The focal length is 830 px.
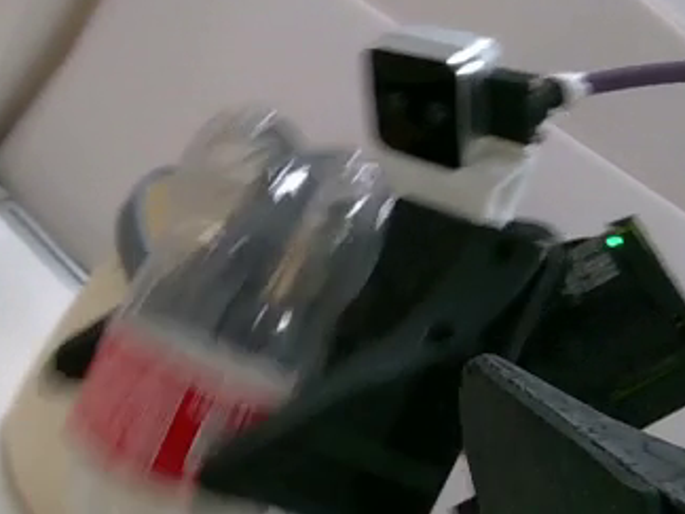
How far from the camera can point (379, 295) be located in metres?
0.266

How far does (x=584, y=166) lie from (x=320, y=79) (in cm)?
26.3

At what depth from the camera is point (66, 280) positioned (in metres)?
0.847

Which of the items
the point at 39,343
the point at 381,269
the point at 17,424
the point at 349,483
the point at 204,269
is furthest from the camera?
the point at 39,343

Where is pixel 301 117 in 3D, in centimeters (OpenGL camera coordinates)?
(-4.3, 14.0, -83.8)

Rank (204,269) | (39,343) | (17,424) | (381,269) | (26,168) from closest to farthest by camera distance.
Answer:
(204,269) < (381,269) < (17,424) < (39,343) < (26,168)

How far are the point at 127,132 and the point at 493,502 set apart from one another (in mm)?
812

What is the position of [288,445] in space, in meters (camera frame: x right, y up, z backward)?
(-0.013, -0.046, -0.200)

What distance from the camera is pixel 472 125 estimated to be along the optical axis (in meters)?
0.279

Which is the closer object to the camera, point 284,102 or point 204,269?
point 204,269

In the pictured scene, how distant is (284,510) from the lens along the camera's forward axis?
208 millimetres

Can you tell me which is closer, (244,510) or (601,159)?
(244,510)

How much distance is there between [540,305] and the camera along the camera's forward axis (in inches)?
9.75

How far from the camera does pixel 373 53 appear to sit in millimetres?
284

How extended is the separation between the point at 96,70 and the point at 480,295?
745 mm

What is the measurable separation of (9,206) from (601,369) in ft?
2.445

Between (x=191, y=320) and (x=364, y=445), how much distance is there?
6.0 cm

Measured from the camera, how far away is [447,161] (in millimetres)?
286

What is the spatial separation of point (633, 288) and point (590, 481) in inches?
8.66

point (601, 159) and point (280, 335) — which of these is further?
point (601, 159)

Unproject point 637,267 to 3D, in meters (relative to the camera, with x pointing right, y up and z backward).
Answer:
(0.103, -0.004, -0.307)

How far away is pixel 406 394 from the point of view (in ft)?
0.733

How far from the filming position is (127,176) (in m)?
0.890
